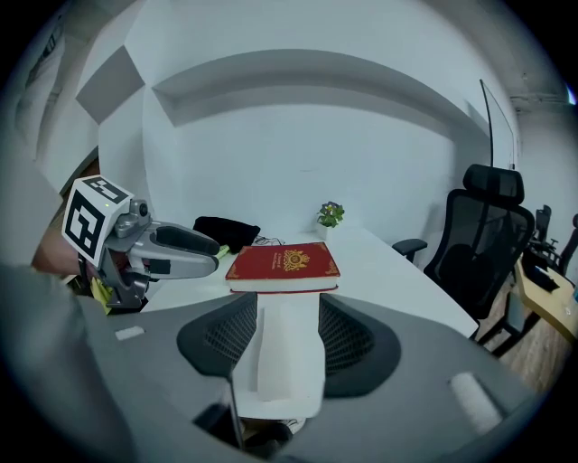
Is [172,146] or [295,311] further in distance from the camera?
[172,146]

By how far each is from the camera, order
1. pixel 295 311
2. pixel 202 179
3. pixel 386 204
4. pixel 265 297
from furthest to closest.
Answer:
pixel 386 204
pixel 202 179
pixel 265 297
pixel 295 311

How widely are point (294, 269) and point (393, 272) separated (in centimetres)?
28.6

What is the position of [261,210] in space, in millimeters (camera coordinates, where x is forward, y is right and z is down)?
(589, -118, -83)

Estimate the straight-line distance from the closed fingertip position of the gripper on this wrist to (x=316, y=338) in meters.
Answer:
0.18

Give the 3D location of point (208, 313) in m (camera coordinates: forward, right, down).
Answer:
(0.068, -0.048, 0.051)

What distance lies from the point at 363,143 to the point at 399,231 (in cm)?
52.3

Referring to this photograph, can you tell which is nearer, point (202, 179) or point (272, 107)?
point (272, 107)

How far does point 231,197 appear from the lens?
1.846 ft

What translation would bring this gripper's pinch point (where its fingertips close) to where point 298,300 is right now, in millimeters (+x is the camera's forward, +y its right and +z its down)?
(181, 30, 109)

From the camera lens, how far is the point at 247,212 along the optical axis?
58.9 cm

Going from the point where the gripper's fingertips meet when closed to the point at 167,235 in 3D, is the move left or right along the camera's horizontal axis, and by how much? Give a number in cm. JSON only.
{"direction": "left", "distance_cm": 16.9}

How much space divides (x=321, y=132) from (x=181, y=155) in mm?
615

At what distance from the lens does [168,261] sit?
115 millimetres

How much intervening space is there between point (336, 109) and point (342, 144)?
5.90 inches

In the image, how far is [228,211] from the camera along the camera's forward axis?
0.58 metres

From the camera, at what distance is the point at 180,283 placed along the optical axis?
33.2cm

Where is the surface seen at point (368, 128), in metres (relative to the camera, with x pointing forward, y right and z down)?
(0.465, 0.347, -0.436)

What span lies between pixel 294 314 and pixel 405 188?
0.77 metres

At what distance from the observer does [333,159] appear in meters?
0.52

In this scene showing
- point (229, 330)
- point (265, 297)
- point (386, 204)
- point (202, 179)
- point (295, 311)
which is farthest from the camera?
point (386, 204)

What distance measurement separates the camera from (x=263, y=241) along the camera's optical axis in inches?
21.91

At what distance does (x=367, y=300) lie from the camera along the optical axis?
0.857 feet

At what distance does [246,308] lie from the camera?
0.10 meters

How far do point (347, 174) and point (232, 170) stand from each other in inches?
19.21

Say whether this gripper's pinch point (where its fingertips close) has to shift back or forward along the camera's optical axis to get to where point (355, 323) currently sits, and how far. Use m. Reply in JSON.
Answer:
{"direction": "back", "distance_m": 0.043}

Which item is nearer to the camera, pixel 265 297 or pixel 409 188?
pixel 265 297
